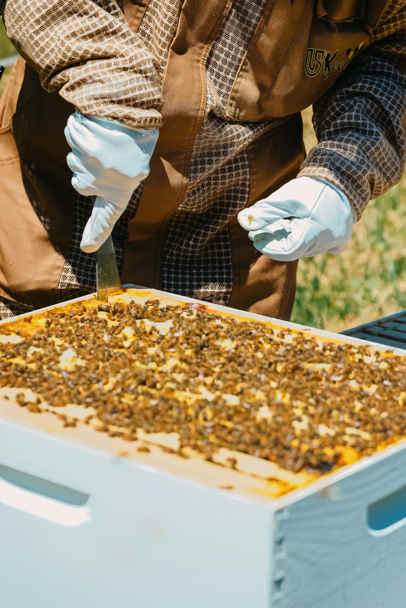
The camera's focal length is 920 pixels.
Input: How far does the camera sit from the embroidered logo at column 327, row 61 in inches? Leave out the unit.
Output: 50.7
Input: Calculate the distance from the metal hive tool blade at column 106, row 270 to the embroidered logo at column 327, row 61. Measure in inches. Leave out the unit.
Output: 17.0
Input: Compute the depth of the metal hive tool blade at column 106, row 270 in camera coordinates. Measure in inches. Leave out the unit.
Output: 47.8
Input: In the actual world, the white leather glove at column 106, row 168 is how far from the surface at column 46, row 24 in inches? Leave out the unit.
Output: 7.3
